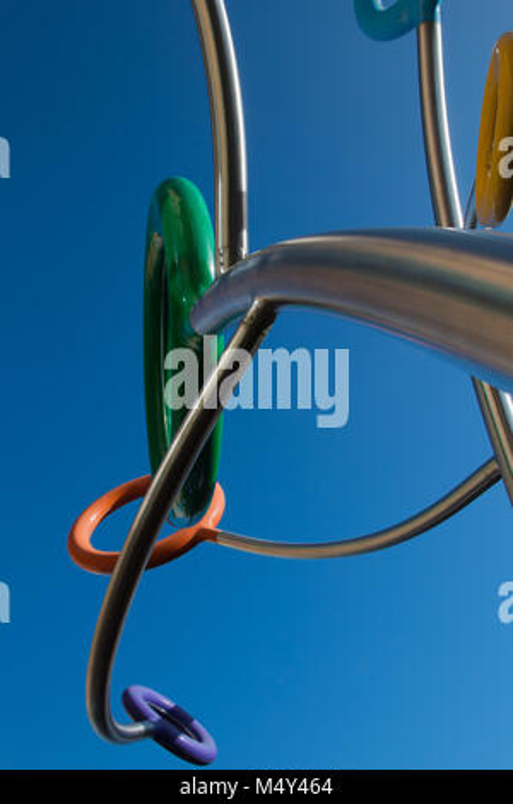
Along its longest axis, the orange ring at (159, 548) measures 47 cm.
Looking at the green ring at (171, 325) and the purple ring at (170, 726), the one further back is the purple ring.
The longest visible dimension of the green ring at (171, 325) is 92 cm.
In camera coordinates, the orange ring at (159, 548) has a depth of 361 cm.
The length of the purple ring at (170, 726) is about 36 cm.
